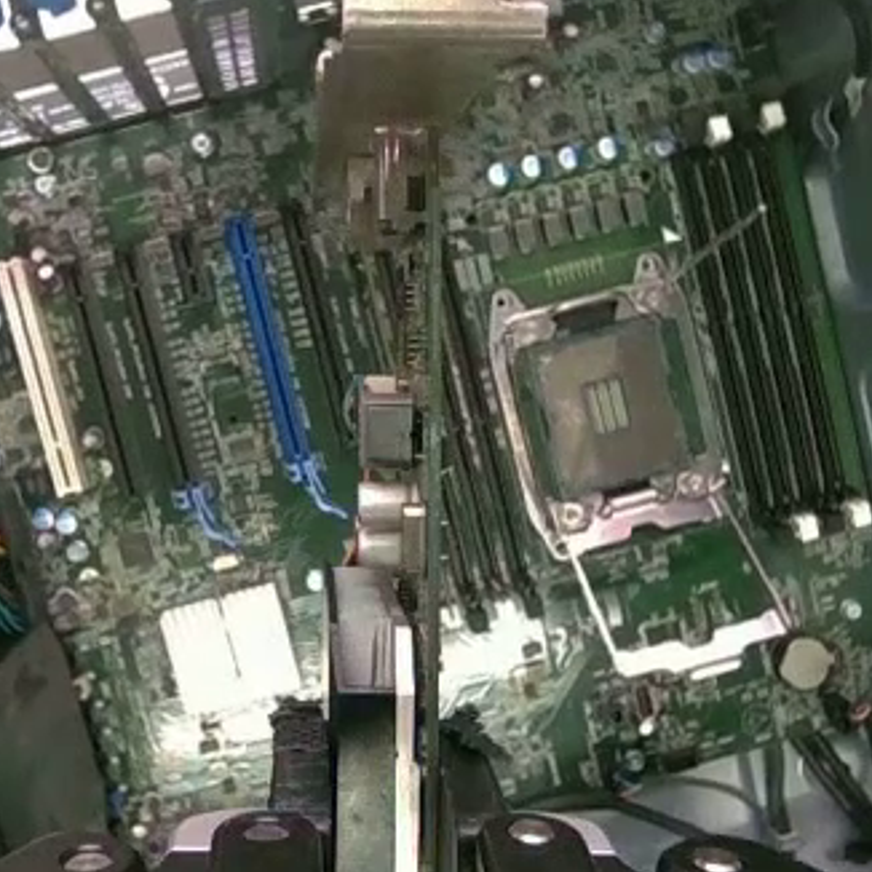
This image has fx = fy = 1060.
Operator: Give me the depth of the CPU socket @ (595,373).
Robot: The CPU socket @ (595,373) lies at roughly 38.8 centimetres from the camera.
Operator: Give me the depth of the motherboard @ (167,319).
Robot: The motherboard @ (167,319) lies at roughly 38.3 centimetres from the camera.
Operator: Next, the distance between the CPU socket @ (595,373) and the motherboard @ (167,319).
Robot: The straight-line distance between the CPU socket @ (595,373) and the motherboard @ (167,319) is 15.8 centimetres.
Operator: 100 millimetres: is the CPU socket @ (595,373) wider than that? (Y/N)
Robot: N
